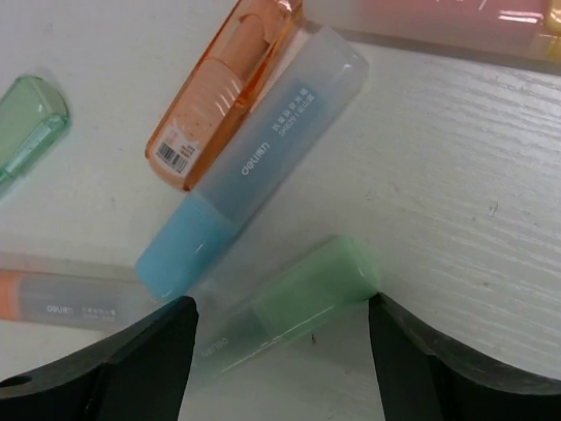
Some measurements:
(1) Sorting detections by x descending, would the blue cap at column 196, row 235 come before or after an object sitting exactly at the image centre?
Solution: After
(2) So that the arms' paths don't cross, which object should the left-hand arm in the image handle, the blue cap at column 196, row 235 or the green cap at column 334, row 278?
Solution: The blue cap
